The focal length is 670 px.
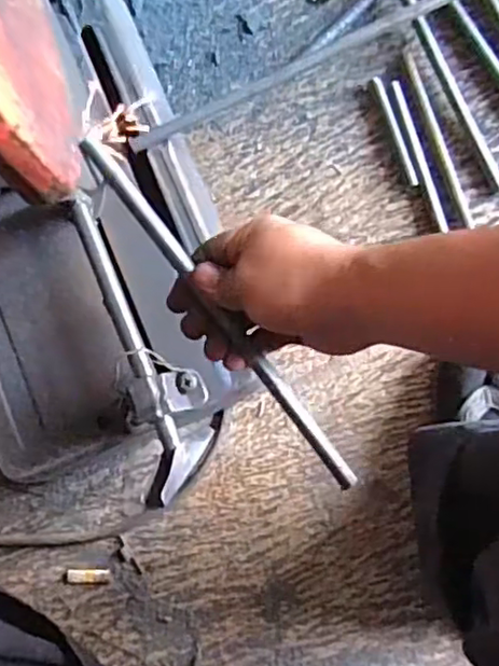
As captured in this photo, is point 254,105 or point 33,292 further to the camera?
point 254,105

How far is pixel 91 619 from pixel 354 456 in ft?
0.949

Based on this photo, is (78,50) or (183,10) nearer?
(78,50)

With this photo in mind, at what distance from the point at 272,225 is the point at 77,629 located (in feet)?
1.511

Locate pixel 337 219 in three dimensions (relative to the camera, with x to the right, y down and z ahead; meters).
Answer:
(0.084, -0.108, 0.639)

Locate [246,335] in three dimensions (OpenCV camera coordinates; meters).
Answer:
(-0.002, 0.002, 0.428)

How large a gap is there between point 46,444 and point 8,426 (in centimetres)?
3.9

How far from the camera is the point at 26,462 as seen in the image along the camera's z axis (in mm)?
580

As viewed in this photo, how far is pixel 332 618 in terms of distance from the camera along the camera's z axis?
0.610 metres

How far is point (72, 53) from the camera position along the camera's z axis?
0.597 meters

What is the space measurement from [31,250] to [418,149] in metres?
0.365

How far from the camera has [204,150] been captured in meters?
0.655

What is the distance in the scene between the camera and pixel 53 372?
1.932 feet

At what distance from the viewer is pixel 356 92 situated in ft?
2.112

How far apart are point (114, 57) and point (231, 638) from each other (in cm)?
53.4

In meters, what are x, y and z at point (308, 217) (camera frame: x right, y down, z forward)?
(0.057, -0.111, 0.644)

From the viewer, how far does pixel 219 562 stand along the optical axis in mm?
625

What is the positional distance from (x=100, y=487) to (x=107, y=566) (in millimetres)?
73

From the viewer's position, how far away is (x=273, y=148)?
2.134 feet

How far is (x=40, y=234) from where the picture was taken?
593 millimetres
